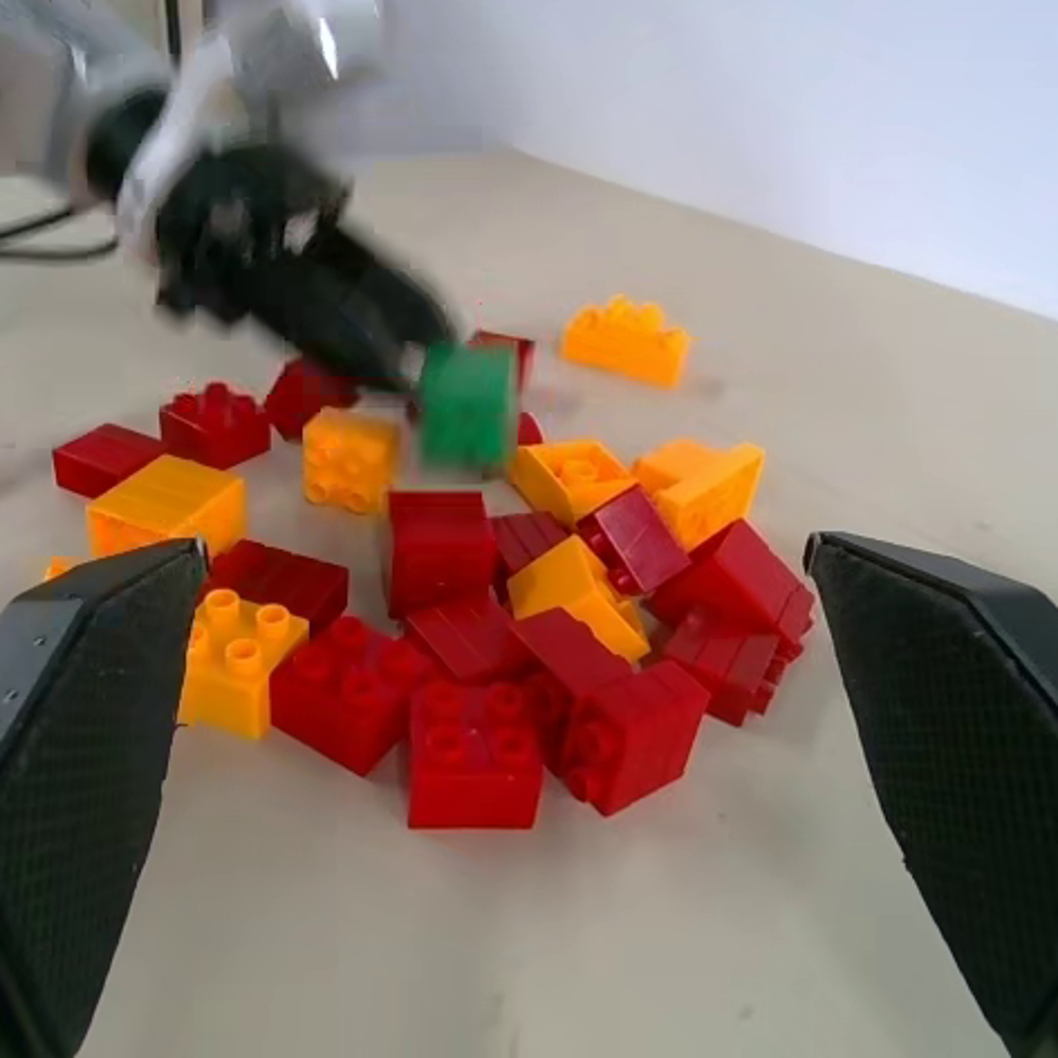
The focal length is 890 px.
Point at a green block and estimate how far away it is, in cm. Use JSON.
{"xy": [469, 384], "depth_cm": 29.4}
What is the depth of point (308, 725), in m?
0.224
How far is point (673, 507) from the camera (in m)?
0.293
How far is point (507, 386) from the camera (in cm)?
29.7
